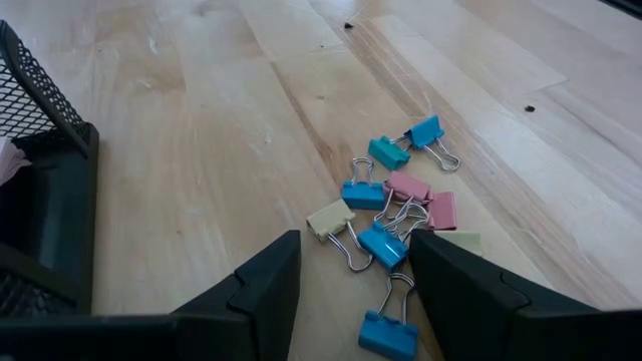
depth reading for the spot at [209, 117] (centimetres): 14.7
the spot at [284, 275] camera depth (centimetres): 8.0
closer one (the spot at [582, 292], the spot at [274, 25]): spot at [582, 292]
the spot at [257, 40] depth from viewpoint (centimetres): 18.2
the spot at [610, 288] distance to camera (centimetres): 9.7
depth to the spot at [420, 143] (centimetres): 12.8
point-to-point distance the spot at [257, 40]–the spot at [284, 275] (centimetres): 14.8
